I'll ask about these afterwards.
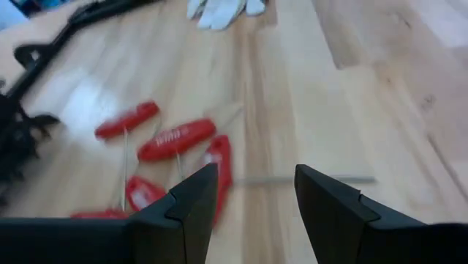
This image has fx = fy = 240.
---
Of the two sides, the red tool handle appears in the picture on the left.
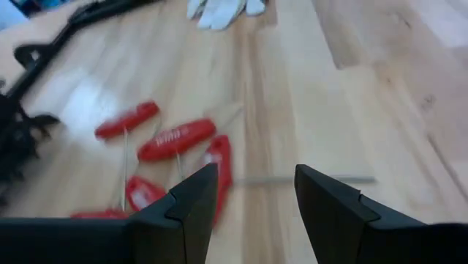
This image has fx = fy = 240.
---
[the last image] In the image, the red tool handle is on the left.
